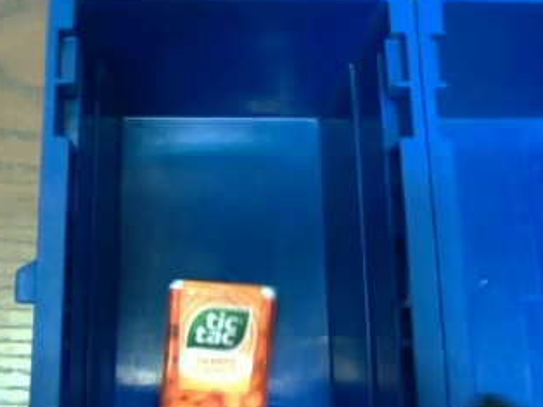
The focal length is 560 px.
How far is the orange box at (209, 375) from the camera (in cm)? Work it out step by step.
Real size ≈ 3.2 cm
Edges: (164, 372), (267, 381)
Apparent size = √((267 - 164)² + (381 - 372)²) = 103 px
Depth = focal length · real size / apparent size = 560 · 3.2 / 103 = 17.4 cm
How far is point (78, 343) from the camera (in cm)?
14.7
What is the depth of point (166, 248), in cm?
21.9
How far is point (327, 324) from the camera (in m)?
0.215
